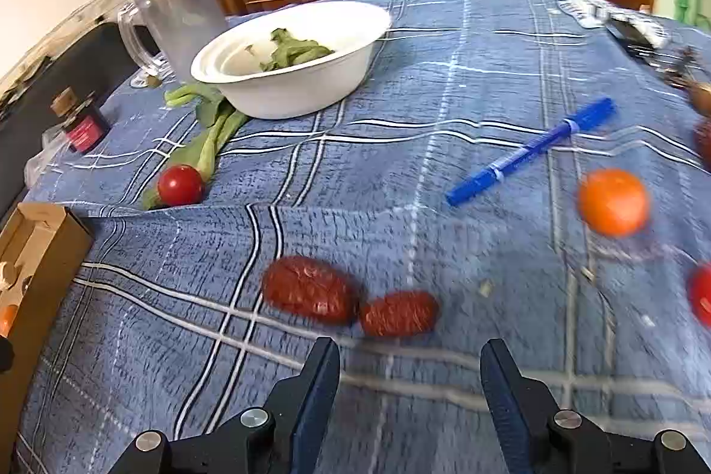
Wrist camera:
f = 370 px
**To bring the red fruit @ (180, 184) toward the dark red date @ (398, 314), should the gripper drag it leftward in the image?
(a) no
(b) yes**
a

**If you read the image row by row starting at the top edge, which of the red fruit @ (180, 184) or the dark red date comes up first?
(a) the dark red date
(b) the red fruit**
b

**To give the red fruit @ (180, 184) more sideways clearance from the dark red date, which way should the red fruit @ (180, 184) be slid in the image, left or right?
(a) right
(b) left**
b

